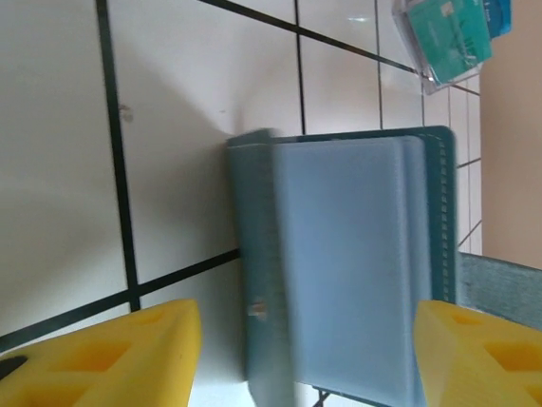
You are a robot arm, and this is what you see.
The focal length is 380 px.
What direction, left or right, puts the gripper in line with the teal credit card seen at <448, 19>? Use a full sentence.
To grasp the teal credit card seen at <448, 19>, the jaws have to slide right.
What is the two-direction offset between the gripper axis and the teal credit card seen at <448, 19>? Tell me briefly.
Move 11.5 centimeters to the right and 5.5 centimeters up.
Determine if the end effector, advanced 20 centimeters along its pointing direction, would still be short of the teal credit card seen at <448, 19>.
yes
